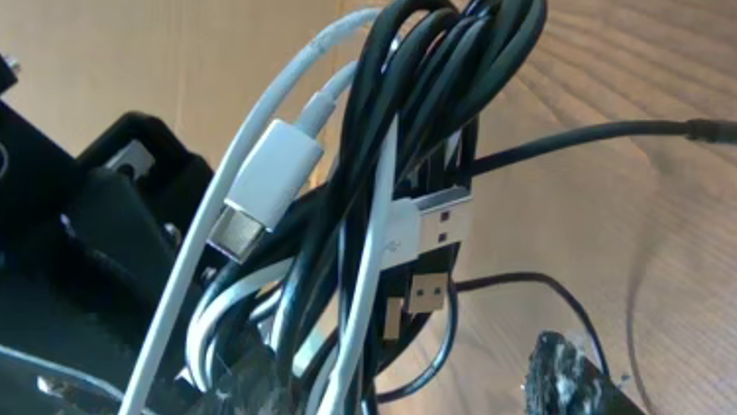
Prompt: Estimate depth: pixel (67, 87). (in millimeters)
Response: 866mm

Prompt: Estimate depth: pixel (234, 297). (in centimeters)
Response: 12.9cm

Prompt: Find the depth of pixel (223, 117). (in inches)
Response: 36.9in

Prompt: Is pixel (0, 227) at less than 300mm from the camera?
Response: yes

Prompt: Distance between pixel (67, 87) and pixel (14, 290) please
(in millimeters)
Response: 794mm

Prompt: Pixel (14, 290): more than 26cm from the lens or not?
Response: no

